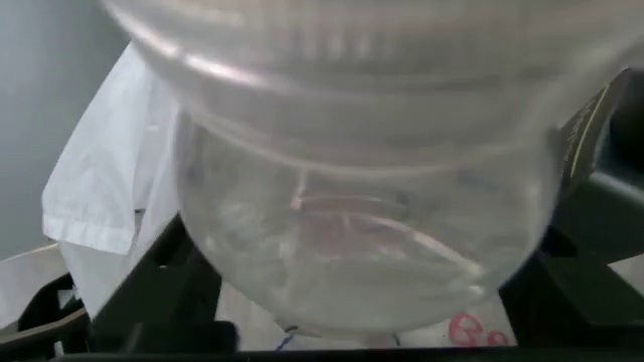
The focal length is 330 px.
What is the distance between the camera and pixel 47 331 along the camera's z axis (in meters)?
0.59

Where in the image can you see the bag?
(106, 196)

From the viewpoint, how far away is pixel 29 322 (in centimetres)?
64.6

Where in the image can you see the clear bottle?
(362,201)

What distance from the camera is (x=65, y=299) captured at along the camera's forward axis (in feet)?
2.31

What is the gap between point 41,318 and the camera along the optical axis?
2.178ft
